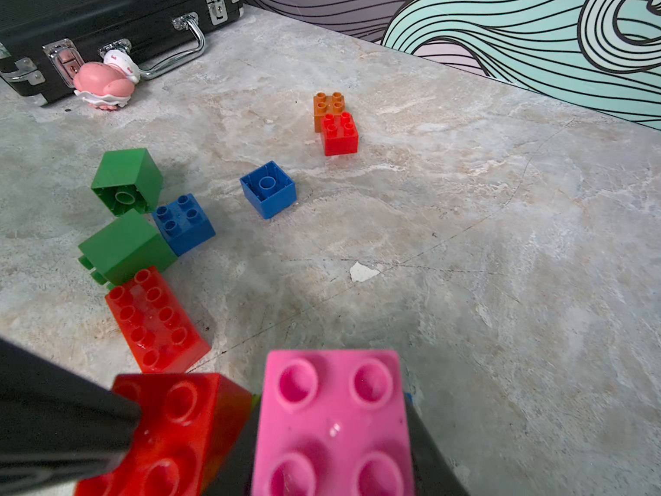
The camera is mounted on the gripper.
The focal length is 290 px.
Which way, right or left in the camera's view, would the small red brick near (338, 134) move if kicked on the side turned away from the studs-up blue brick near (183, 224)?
left
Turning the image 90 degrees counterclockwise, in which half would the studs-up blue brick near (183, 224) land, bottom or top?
bottom
